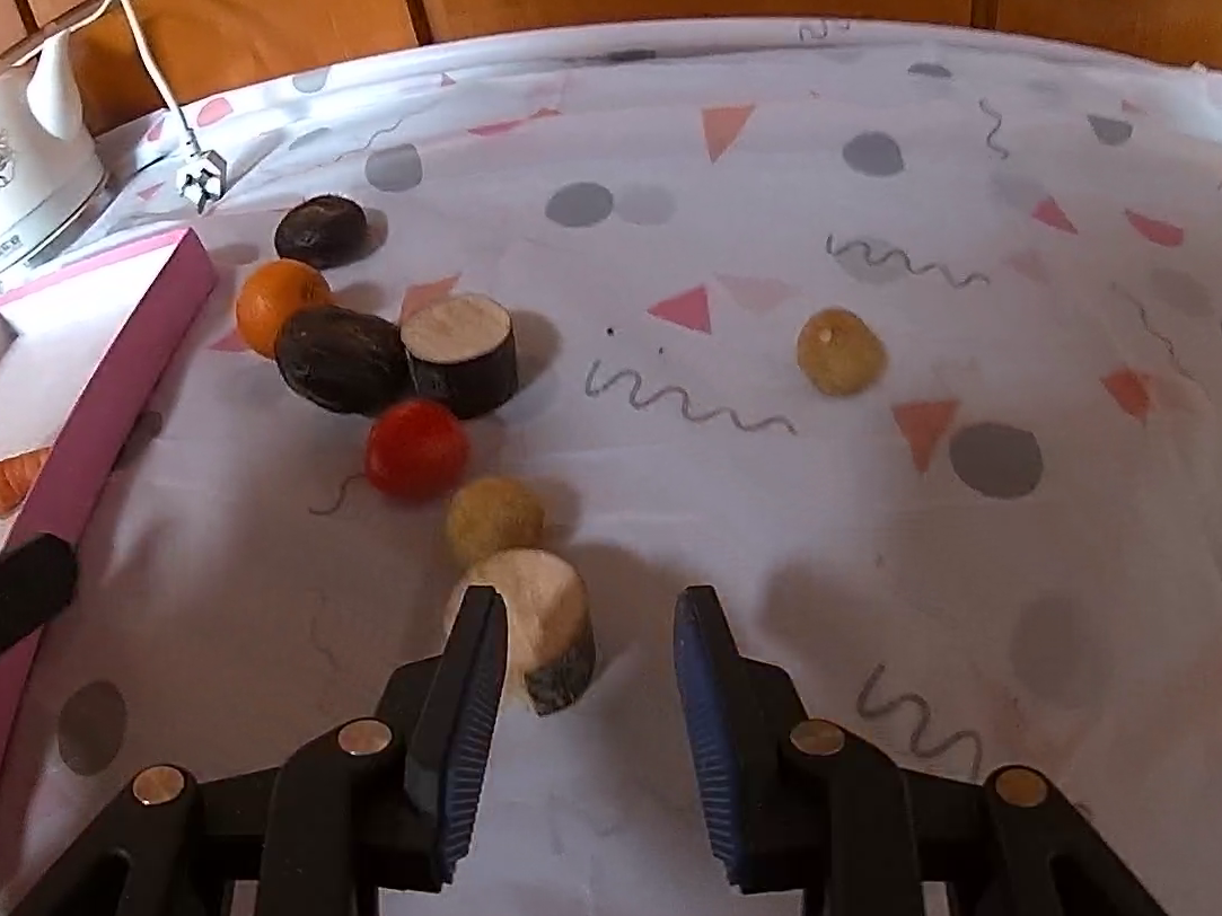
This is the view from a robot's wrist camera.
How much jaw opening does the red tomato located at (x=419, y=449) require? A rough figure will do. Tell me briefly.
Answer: Somewhere near 3 cm.
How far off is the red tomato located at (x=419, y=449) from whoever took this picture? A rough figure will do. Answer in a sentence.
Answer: The depth is 19 cm.
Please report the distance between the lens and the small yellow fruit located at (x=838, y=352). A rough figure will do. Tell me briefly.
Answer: Maybe 20 cm.
